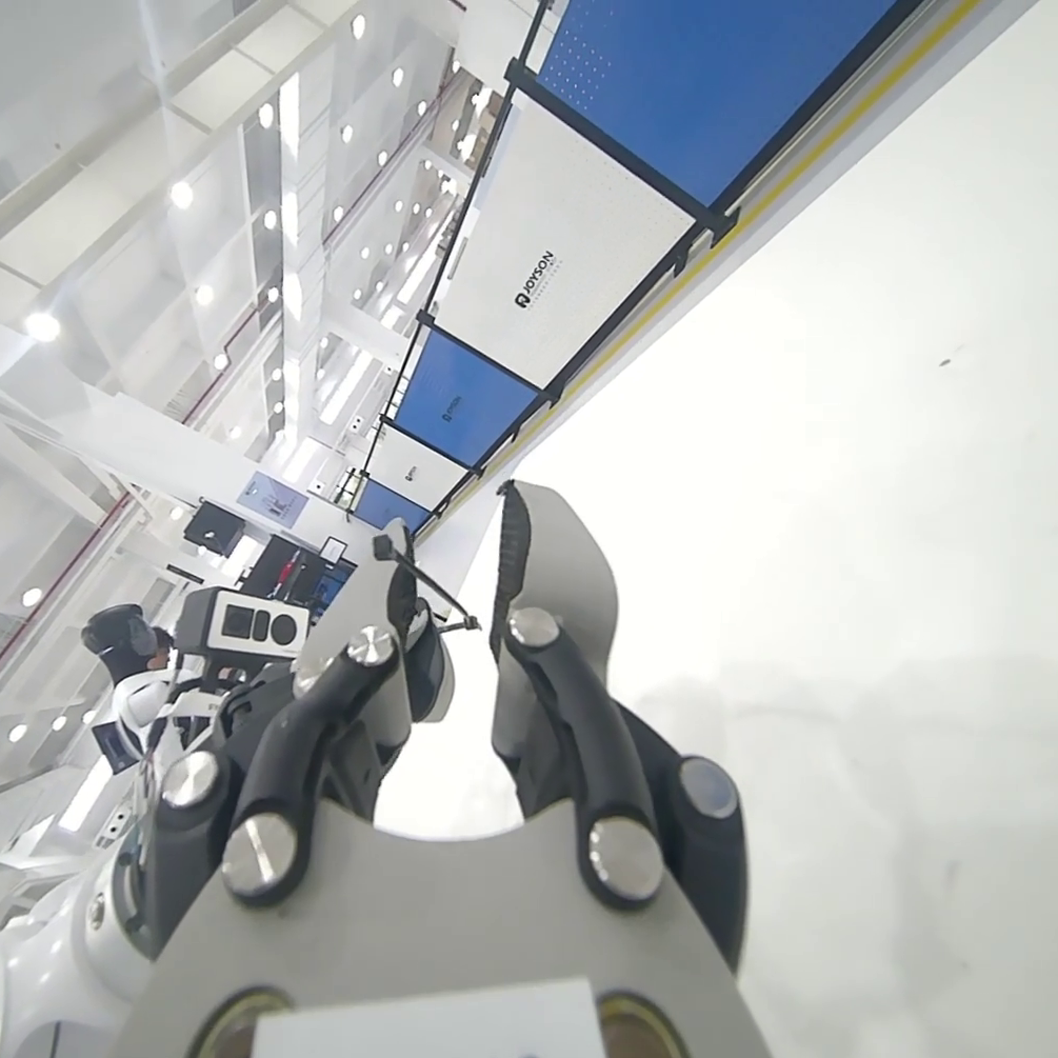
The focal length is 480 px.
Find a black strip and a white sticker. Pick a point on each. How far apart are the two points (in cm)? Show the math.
Black strip: pixel (519, 75), depth ≈ 180.1 cm
White sticker: pixel (523, 1047), depth ≈ 4.5 cm
Difference in the image plane ≈ 179.6 cm
Depth difference = 180.1 - 4.5 = 175.6 cm
Distance = √(difference in the image plane² + depth difference²) = √(179.6² + 175.6²) = 251.2 cm
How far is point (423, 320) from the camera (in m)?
2.875
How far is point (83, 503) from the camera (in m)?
4.840
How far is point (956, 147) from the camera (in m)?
0.233
